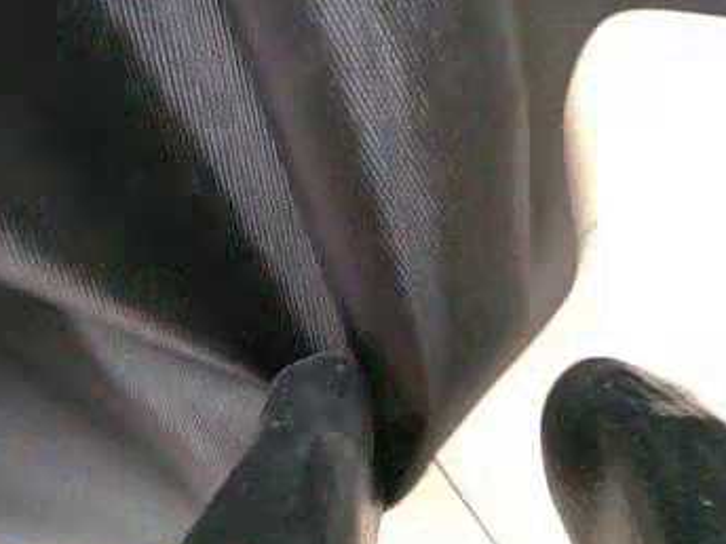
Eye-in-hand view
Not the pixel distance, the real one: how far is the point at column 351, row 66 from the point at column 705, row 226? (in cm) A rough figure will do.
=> about 68 centimeters
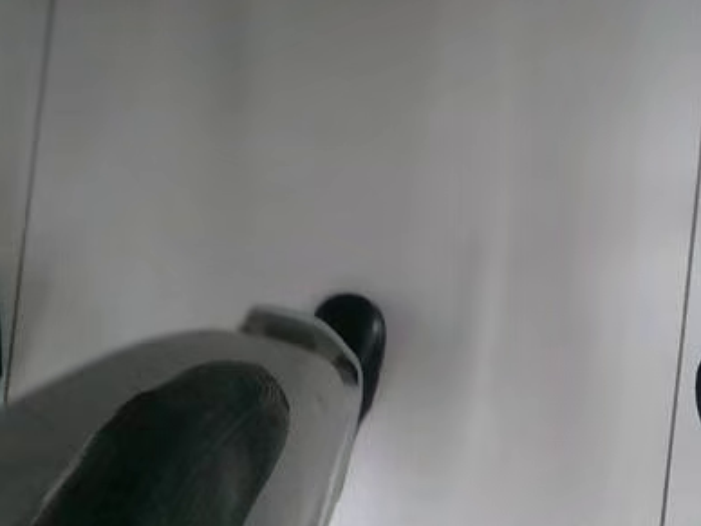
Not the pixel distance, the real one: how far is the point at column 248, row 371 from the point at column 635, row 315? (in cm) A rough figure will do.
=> about 56 centimeters
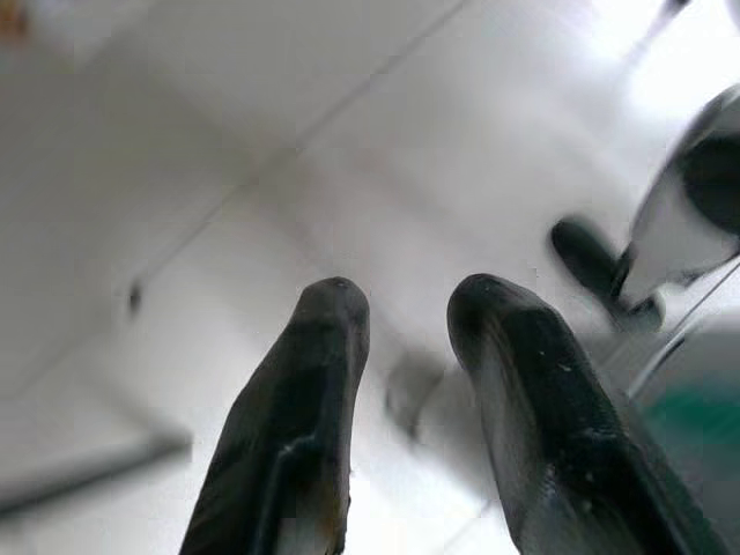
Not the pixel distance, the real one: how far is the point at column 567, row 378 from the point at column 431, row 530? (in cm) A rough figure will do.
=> about 55 centimeters
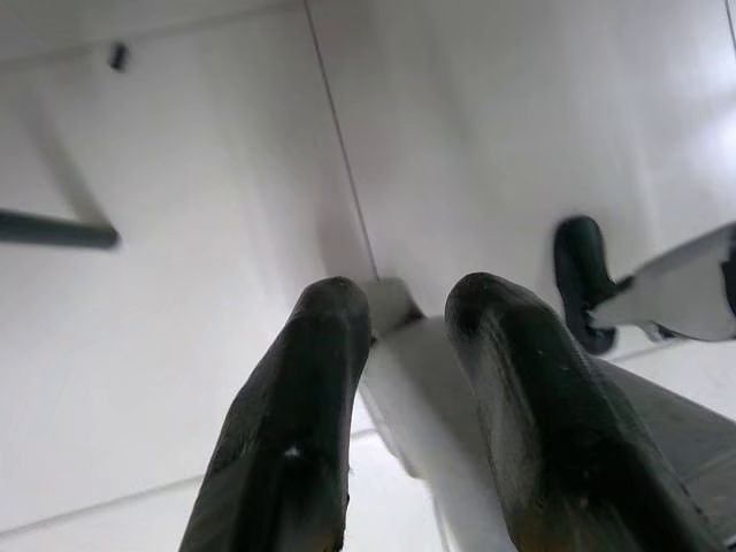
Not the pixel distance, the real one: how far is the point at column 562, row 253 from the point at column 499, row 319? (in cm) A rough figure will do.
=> about 59 centimeters
